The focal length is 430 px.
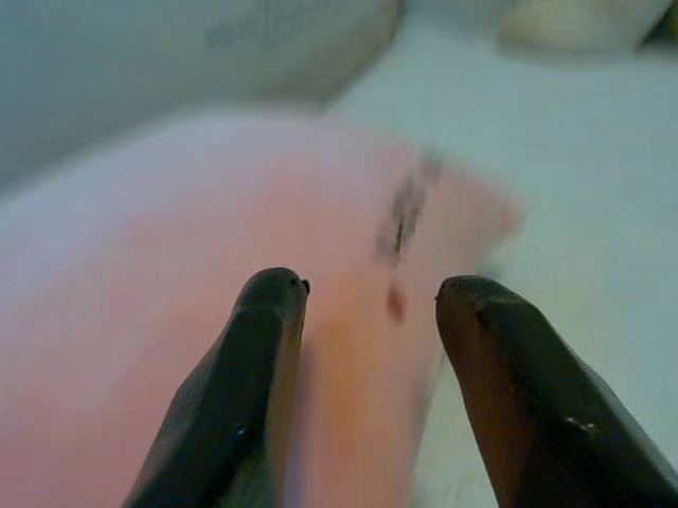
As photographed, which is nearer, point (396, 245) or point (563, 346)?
point (563, 346)

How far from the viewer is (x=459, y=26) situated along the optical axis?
0.856m

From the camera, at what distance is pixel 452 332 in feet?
0.305

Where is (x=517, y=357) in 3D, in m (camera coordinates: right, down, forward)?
(0.028, 0.016, 0.067)

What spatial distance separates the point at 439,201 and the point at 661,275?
0.209 m

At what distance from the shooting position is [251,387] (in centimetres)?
6.2

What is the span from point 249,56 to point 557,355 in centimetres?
44.6

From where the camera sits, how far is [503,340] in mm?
71

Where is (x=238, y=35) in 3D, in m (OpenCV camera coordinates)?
(-0.098, -0.214, 0.420)

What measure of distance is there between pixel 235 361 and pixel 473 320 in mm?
44

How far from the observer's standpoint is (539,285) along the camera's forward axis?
315 mm

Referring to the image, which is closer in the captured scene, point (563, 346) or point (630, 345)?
point (563, 346)

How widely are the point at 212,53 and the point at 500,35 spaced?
25.13 inches

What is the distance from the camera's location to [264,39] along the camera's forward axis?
0.457m

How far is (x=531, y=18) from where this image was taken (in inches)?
30.50

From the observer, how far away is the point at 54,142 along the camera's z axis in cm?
26.9

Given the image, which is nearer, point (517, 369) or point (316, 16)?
point (517, 369)
